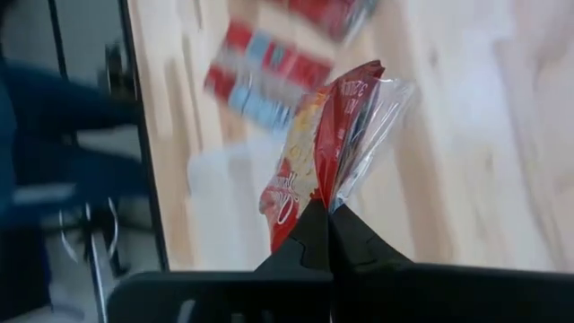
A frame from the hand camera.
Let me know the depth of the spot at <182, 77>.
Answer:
43 centimetres
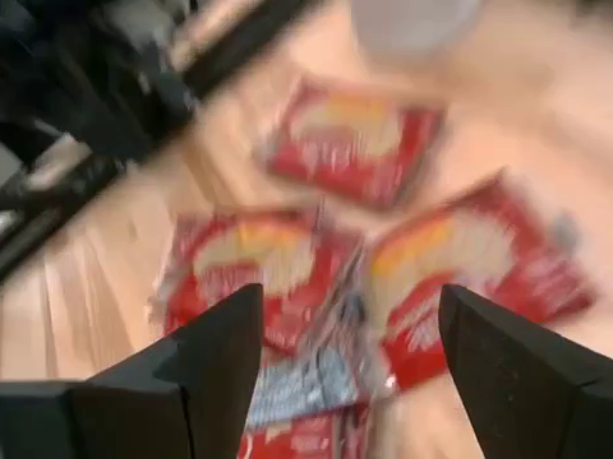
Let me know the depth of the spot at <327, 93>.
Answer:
40 centimetres
